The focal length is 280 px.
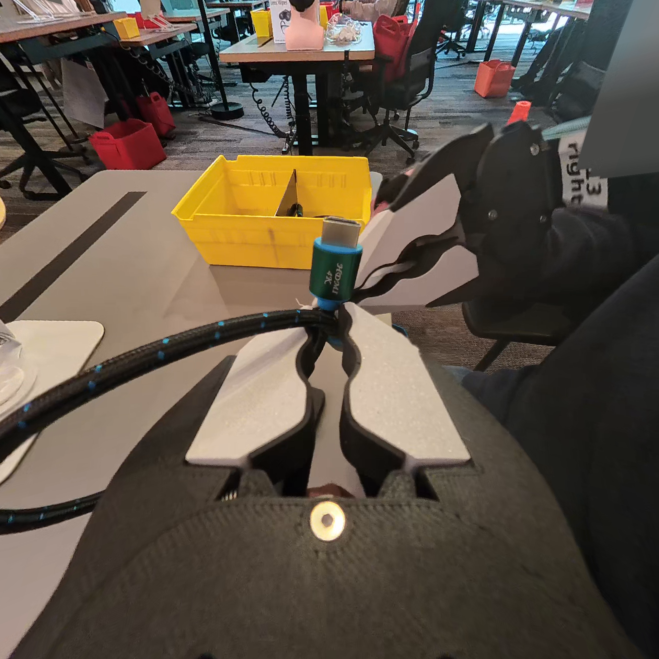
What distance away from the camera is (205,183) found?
47.6 cm

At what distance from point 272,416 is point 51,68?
14.395 ft

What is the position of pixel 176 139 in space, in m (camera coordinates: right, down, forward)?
(-1.564, -1.942, 2.822)

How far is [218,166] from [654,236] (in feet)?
2.00

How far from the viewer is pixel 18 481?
0.938 feet

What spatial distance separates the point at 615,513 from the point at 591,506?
0.01 m

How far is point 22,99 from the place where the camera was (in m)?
1.91

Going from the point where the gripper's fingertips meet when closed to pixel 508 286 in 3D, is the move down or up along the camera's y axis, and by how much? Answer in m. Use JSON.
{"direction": "up", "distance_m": 0.035}

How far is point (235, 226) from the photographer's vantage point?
0.41m

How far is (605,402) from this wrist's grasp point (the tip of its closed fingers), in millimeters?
222

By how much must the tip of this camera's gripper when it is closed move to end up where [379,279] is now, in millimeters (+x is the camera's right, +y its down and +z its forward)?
(30, -19, 22)

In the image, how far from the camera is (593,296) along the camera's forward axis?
290mm

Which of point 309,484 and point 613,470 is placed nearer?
point 613,470

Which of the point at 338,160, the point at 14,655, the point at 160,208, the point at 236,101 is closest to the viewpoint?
the point at 14,655

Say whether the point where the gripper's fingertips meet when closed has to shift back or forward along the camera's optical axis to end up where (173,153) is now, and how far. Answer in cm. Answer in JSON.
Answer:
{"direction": "forward", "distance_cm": 245.3}

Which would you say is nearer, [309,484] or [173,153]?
[309,484]

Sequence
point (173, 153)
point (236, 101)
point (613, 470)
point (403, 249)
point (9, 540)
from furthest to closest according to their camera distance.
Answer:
1. point (236, 101)
2. point (173, 153)
3. point (9, 540)
4. point (613, 470)
5. point (403, 249)

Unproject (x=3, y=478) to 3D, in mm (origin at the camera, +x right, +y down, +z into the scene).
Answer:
(-335, 153, 285)

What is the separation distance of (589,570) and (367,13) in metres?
2.98

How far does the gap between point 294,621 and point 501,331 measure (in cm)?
33.6

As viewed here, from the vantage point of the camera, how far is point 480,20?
440.1 cm

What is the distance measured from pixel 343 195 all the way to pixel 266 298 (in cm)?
28.0

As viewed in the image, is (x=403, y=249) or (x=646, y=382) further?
(x=646, y=382)

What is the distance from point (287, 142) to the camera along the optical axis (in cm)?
255.4

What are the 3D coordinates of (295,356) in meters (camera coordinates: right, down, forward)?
(-0.011, 0.009, 0.093)

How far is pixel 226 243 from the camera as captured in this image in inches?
17.19

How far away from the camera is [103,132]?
2119 mm
